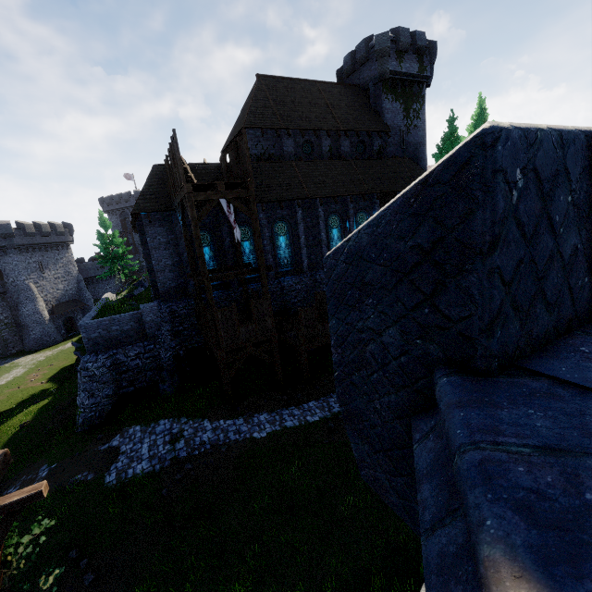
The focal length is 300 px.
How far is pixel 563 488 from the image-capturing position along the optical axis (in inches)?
29.4

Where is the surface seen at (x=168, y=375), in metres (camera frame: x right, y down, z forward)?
(-8.05, 5.01, 18.73)

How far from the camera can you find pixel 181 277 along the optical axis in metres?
20.3

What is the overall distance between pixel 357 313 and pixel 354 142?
101 feet

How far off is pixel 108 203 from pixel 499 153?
7862 centimetres

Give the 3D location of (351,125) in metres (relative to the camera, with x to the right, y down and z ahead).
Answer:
(5.26, -16.05, 27.84)

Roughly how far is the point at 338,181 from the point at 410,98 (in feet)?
48.6

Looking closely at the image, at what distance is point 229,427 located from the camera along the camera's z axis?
554 inches

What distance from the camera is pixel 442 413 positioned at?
1.19 meters

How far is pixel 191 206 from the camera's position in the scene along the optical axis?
44.0 ft

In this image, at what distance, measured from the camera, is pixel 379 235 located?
63.7 inches

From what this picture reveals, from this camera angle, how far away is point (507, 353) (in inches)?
50.4

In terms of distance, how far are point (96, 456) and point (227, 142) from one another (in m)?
26.5

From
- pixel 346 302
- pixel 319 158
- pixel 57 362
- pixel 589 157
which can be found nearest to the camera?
pixel 589 157

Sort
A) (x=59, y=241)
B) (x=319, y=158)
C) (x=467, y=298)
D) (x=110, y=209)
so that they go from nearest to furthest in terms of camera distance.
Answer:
(x=467, y=298), (x=319, y=158), (x=59, y=241), (x=110, y=209)

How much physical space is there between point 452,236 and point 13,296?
5561 cm

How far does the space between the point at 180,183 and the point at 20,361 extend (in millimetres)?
39605

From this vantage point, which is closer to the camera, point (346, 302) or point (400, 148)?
point (346, 302)

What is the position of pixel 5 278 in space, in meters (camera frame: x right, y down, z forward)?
(-39.31, -2.31, 40.00)

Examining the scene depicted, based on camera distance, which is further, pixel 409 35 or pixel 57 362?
pixel 57 362

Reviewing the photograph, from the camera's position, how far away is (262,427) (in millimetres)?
14047

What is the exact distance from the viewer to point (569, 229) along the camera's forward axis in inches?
54.1
